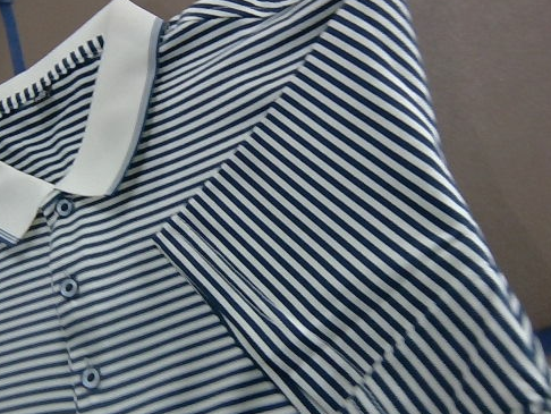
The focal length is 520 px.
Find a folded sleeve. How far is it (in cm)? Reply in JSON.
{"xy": [359, 261], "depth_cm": 23.0}
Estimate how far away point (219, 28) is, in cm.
30.2
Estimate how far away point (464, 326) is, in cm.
20.1
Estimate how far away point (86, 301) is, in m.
0.291
